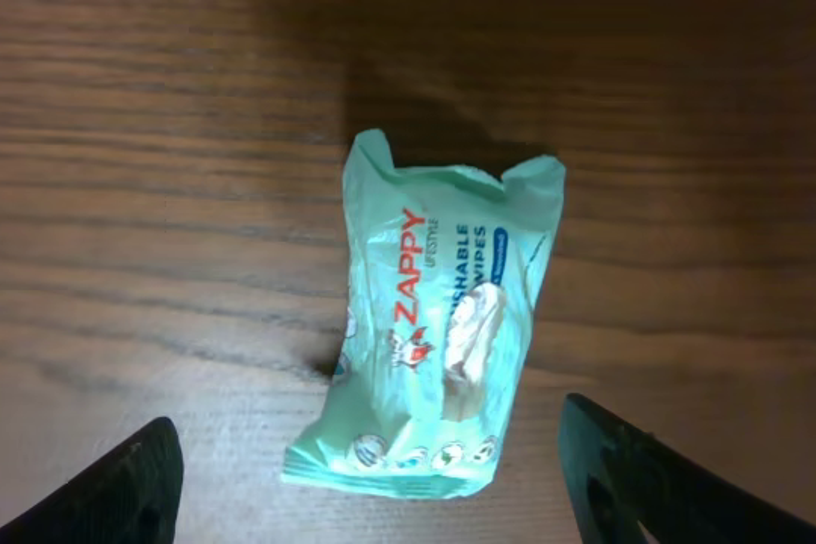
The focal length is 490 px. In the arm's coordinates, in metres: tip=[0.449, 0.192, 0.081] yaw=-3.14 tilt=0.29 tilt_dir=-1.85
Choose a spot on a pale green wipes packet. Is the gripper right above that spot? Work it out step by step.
Pale green wipes packet: pixel (451, 227)
Going straight down, the gripper lands at: (335, 328)
Gap right in the image ≈ 0.031 m
Gap up in the image ≈ 0.040 m
Image right, in the arm's axes = (cos(yaw), sin(yaw)) = (cos(-3.14), sin(-3.14)) = (-1.000, -0.002)
Image up, in the arm's axes = (-sin(yaw), cos(yaw)) = (0.002, -1.000)
Move = gap right × image right + gap up × image up = 0.031 × (-1.000, -0.002) + 0.040 × (0.002, -1.000) = (-0.031, -0.040) m
Target = tip + move = (0.449, 0.192) + (-0.031, -0.040) = (0.418, 0.152) m
Length of the move = √((-0.031)² + (-0.040)²) = 0.051 m
Lined up (within 0.02 m)? 0.051 ≥ 0.02, so no
